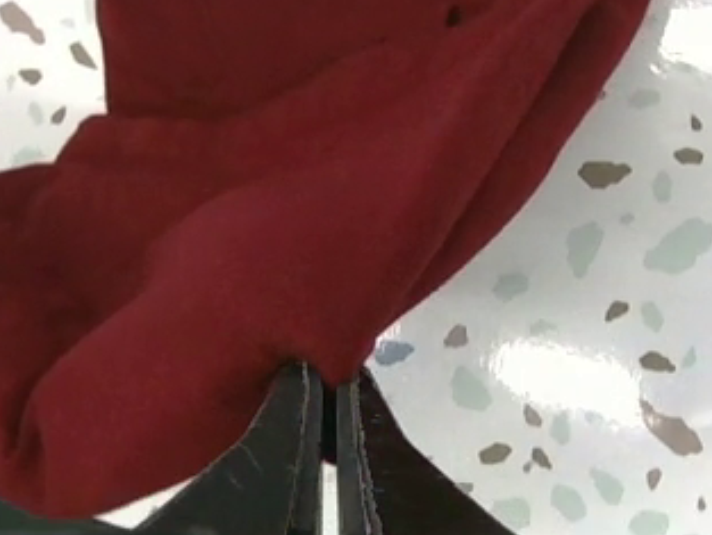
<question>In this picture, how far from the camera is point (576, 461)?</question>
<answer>Roughly 14.3 in.</answer>
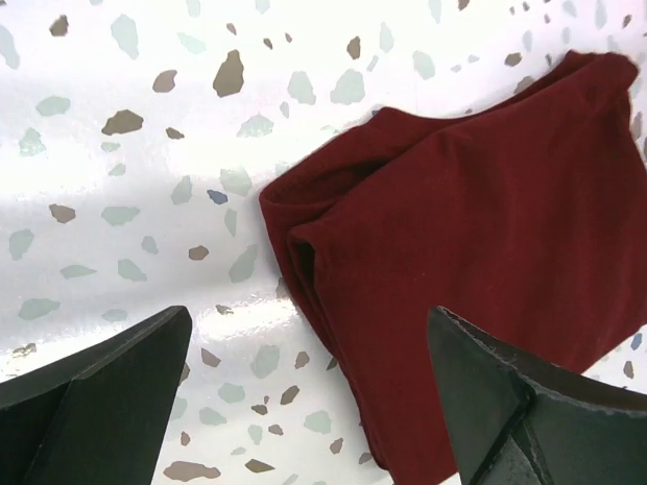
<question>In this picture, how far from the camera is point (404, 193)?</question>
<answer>Roughly 8.8 in.</answer>
